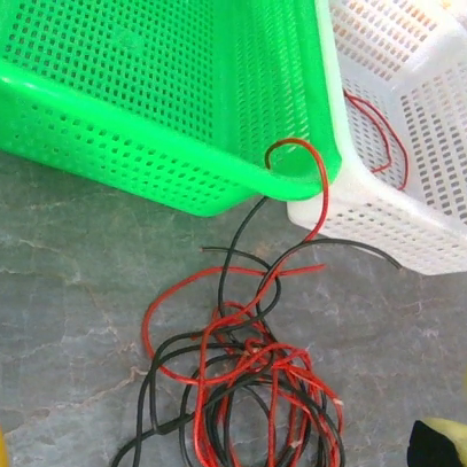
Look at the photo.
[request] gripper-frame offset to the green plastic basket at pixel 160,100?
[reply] left 3.8 cm, up 4.1 cm, forward 32.4 cm
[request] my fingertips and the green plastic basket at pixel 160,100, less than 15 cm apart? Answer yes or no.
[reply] no
